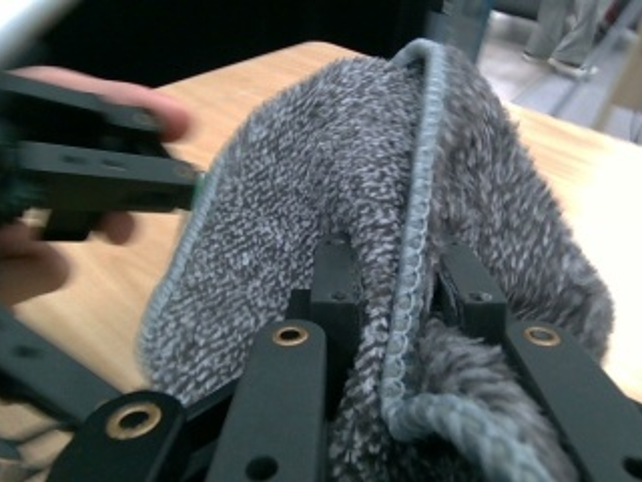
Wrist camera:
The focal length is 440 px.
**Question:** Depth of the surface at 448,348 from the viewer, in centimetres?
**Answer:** 7.2 centimetres

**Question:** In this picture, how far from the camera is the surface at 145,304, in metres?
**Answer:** 0.273 metres

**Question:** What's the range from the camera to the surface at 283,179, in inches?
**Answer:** 4.4 inches

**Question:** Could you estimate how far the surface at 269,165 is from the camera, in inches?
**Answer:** 4.6 inches

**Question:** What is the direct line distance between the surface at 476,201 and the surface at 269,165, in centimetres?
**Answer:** 5.4 centimetres

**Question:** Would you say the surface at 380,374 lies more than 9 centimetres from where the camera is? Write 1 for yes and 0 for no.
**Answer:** 0

